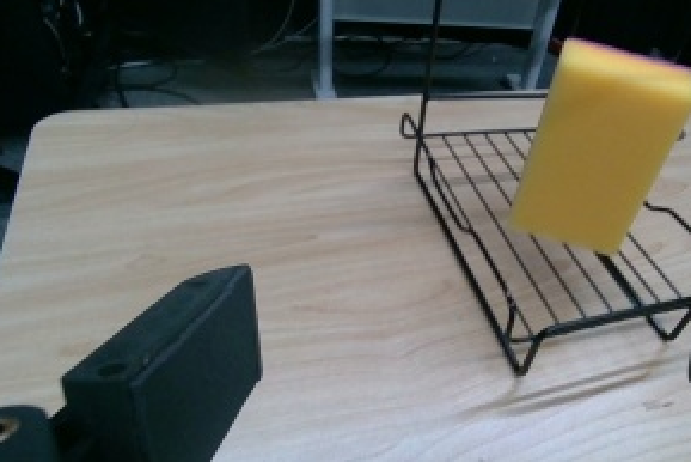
Input: How long is the yellow sponge seen at (620,99) from one end to the other?
Output: 10.8 cm.
Input: 8 cm wide hole, the yellow sponge seen at (620,99) pass or not
(Y/N)
Output: Y.
